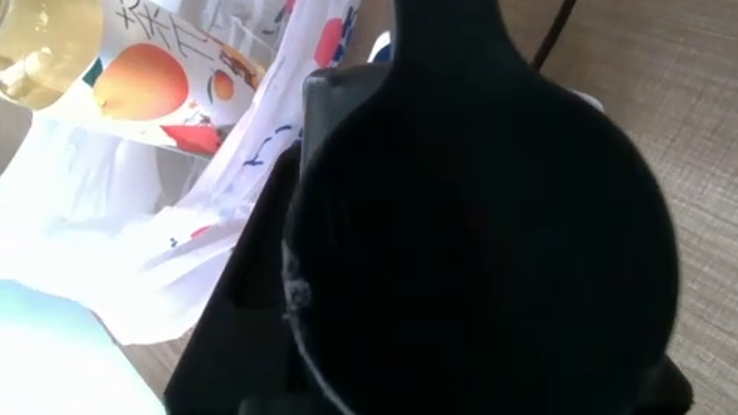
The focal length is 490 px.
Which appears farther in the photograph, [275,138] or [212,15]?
[212,15]

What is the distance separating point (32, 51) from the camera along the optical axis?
183 mm

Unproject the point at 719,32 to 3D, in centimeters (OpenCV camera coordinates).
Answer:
(15.4, -7.7, 21.7)

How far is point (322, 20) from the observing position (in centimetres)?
22.7

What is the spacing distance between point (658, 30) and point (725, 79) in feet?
0.118

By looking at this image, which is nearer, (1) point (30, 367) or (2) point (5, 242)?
(2) point (5, 242)

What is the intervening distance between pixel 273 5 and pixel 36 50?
0.145 meters

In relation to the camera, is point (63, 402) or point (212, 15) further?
point (63, 402)

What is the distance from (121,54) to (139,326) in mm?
159

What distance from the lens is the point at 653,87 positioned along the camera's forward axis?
224 mm

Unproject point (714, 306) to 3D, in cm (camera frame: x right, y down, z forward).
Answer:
(13.7, 3.9, 20.2)

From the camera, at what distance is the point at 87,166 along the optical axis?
1.057ft

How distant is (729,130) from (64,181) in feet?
1.210

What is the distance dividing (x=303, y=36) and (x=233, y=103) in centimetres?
5.5

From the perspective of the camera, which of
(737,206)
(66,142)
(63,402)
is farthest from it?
(63,402)

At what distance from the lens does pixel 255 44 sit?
0.981ft

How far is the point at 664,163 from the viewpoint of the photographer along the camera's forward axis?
0.713ft

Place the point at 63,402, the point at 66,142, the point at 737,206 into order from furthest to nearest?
1. the point at 63,402
2. the point at 66,142
3. the point at 737,206

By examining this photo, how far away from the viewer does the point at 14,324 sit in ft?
5.040

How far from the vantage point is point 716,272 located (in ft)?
0.666

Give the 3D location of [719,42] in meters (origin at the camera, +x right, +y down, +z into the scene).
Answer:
(0.154, -0.073, 0.217)

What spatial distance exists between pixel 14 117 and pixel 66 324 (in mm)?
1205

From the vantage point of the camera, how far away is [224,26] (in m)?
0.318
